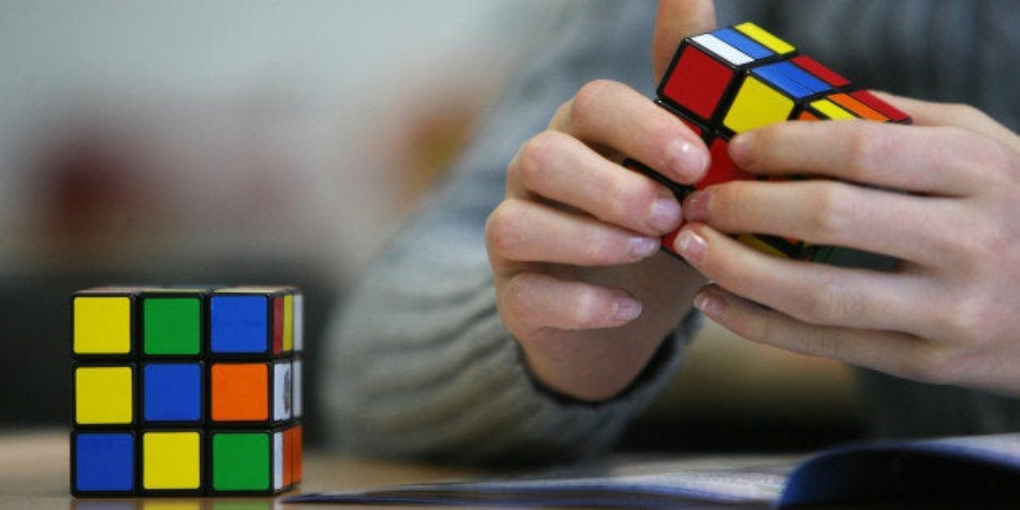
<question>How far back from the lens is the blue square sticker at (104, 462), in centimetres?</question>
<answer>From the viewpoint of this photo, the blue square sticker at (104, 462) is 47.2 centimetres away.</answer>
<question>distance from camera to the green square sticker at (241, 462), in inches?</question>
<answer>The range from the camera to the green square sticker at (241, 462) is 18.6 inches.</answer>
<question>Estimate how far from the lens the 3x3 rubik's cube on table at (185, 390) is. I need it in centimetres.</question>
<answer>The distance between the lens and the 3x3 rubik's cube on table at (185, 390) is 47.4 centimetres.</answer>
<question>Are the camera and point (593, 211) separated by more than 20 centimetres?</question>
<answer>yes</answer>
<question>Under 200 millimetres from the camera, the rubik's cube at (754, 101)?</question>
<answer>no</answer>
